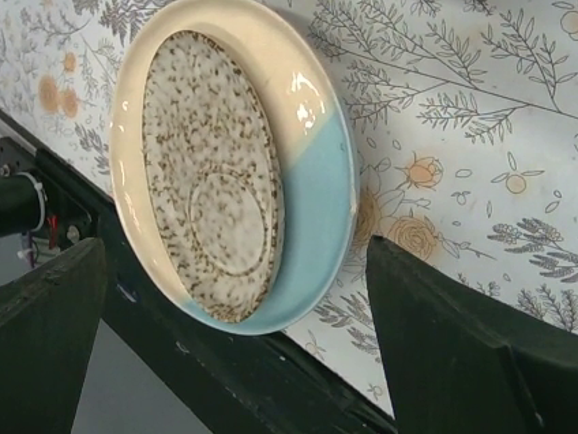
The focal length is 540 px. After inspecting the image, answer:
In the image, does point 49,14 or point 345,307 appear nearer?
point 345,307

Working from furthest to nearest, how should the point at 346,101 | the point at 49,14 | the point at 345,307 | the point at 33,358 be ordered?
the point at 49,14, the point at 345,307, the point at 346,101, the point at 33,358

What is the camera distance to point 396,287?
126 mm

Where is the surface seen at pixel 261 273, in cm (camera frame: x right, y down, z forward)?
(-1.7, 3.2, 31.2)

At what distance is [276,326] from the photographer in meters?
0.315

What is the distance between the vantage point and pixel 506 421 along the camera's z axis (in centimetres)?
7.6

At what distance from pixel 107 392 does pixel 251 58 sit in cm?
43.3

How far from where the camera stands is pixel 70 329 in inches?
4.56

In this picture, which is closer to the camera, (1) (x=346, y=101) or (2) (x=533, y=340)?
(2) (x=533, y=340)

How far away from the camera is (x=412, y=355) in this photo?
0.115 meters

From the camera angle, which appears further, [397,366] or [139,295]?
[139,295]

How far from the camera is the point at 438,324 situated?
0.099 m

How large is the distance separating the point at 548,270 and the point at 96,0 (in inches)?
15.63

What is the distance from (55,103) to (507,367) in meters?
0.529

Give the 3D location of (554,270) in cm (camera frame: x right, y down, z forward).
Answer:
(12.6, 2.5, 27.0)

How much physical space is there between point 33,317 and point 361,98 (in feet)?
0.809

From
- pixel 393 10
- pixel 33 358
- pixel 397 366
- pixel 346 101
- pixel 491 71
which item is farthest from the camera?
pixel 346 101

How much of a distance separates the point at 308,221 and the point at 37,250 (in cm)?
42.7

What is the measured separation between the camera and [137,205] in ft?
1.249

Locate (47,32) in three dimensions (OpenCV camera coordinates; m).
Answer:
(-0.239, -0.182, 0.497)

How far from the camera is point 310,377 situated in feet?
1.267

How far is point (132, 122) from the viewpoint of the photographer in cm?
36.6

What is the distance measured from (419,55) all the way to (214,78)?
0.113 m
